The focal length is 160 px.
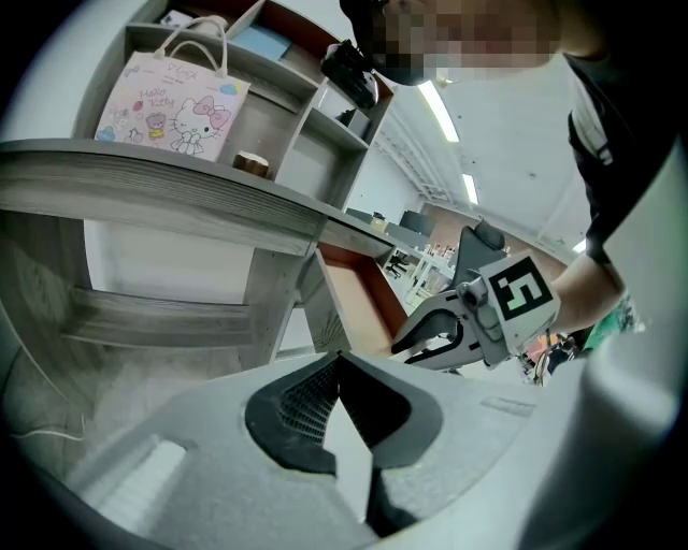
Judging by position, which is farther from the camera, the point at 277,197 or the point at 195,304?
the point at 195,304

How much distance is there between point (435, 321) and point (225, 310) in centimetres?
56.5

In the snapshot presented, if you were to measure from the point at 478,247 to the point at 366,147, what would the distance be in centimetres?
107.1

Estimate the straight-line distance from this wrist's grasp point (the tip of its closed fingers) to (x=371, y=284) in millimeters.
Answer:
287

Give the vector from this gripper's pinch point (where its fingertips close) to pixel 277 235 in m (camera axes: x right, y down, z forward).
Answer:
(-0.093, -0.104, 0.099)

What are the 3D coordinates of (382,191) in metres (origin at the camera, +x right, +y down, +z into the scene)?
(1.092, -2.109, 3.858)

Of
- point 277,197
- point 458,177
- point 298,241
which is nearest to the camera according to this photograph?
point 277,197

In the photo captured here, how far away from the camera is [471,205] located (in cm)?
367.4

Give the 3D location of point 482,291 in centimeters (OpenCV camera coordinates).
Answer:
(16.0, 2.1, 14.7)

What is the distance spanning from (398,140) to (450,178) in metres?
1.57

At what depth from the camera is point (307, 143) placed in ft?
1.60

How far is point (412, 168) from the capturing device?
3600mm

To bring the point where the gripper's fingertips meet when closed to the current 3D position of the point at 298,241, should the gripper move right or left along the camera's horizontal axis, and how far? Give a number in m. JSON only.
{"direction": "left", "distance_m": 0.070}

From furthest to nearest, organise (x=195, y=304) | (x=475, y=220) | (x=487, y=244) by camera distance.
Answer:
(x=475, y=220) > (x=487, y=244) > (x=195, y=304)

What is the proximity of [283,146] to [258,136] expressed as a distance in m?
0.11

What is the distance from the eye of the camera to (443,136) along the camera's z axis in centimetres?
201.0

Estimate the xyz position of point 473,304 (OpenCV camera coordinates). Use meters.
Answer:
(0.161, 0.038, 0.161)

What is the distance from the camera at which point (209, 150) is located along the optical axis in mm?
273

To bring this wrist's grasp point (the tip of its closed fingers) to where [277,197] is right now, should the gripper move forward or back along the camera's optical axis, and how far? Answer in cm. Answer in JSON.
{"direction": "forward", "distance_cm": 7.1}

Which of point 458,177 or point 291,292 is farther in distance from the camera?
point 458,177

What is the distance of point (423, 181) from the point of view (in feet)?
13.07

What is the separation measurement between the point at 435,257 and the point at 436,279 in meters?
0.40

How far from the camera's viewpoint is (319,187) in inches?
23.78

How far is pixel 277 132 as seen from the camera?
0.42 metres

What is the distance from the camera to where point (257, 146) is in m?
0.41

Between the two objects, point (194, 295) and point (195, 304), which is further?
point (194, 295)

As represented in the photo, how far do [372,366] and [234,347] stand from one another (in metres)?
0.48
